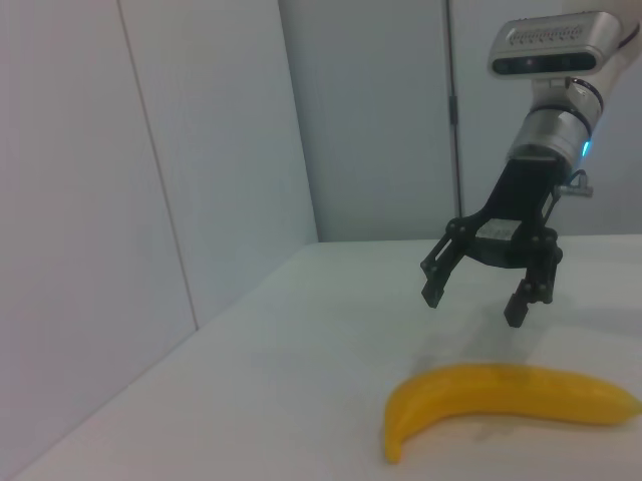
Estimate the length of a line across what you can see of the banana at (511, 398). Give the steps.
Physical size: about 17.1 cm
Endpoints: (385, 421), (609, 381)
Size in the image = sqrt((609 - 385)^2 + (421 - 381)^2) = 228 px
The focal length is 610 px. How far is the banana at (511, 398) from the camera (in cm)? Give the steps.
Distance from the camera = focal length * physical size / size in the image = 610 * 17.1 / 228 = 45.8 cm
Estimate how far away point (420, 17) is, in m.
0.867
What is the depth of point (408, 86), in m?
0.907
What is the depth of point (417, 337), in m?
0.627
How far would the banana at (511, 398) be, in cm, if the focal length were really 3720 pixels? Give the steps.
Distance from the camera = focal length * physical size / size in the image = 3720 * 17.1 / 228 = 279.0 cm
